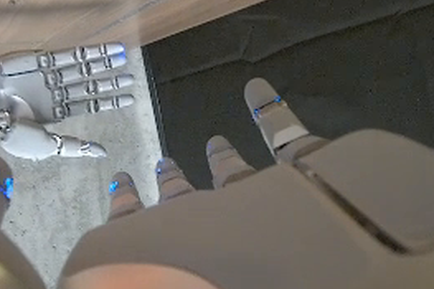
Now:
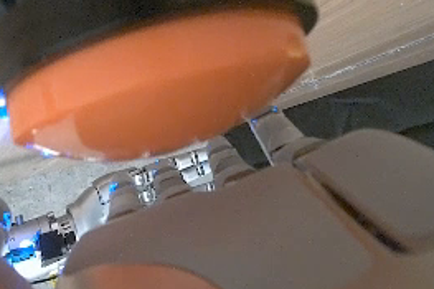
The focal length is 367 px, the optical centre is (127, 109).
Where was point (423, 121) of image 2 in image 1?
[308, 37]
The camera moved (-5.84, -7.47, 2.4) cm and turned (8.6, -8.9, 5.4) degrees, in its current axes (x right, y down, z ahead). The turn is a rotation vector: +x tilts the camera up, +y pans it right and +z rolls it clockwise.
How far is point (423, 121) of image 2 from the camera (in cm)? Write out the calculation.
In image 1: (308, 37)
Lens distortion: small, but non-square pixels can throw off triangulation
Estimated depth ≈ 57.8 cm
